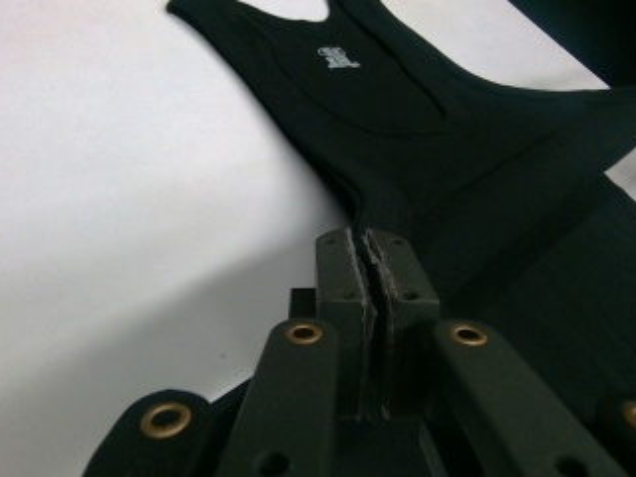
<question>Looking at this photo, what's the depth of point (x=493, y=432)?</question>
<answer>Approximately 0.052 meters.</answer>
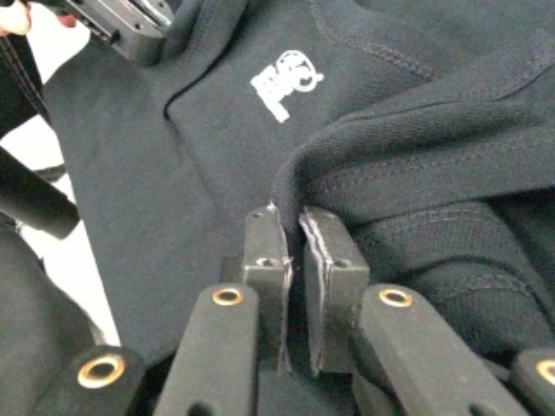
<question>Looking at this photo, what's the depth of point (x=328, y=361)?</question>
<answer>Approximately 0.079 meters.</answer>
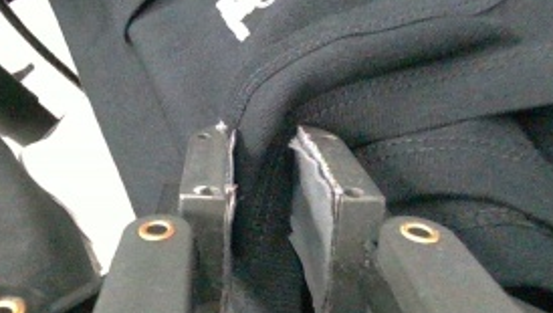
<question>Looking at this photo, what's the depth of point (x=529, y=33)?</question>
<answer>Approximately 0.112 meters.</answer>
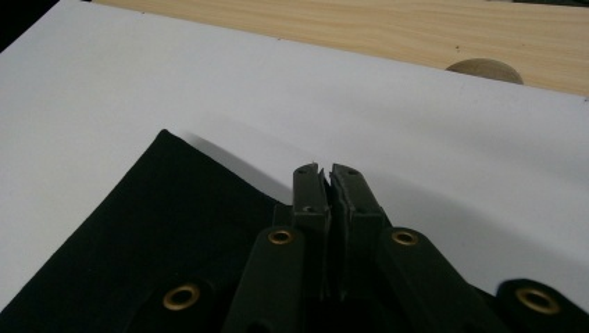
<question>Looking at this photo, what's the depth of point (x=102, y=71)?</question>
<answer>Approximately 0.306 meters.</answer>
